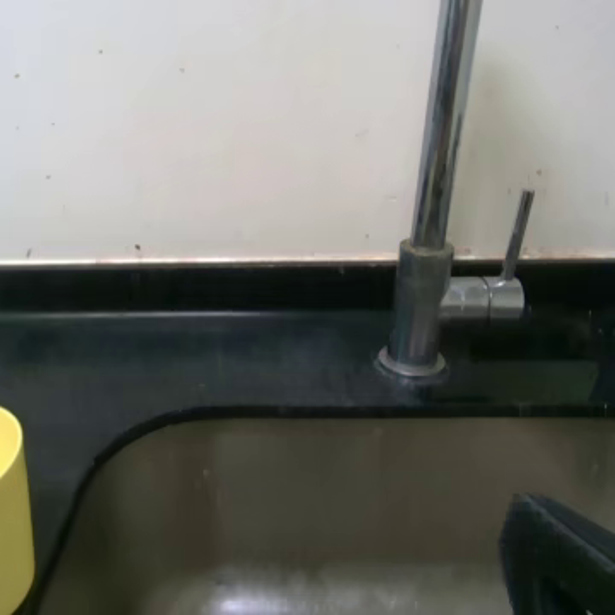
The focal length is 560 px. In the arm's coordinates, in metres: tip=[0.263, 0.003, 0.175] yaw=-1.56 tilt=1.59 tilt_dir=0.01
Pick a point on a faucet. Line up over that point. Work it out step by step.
Faucet: at (434, 298)
Going straight down, the gripper lands: below the image
Error right in the image ≈ 0.138 m
Error up in the image ≈ 0.303 m
Image right, in the arm's axes = (cos(yaw), sin(yaw)) = (cos(-1.56), sin(-1.56)) = (0.011, -1.000)
Image up, in the arm's axes = (-sin(yaw), cos(yaw)) = (1.000, 0.011)
Move = error right × image right + error up × image up = 0.138 × (0.011, -1.000) + 0.303 × (1.000, 0.011) = (0.305, -0.135) m
Goal = tip + move = (0.263, 0.003) + (0.305, -0.135) = (0.568, -0.132) m
Distance to move = √(0.305² + (-0.135)²) = 0.334 m
Lined up before the move (within 0.02 m)? 0.334 ≥ 0.02, so no
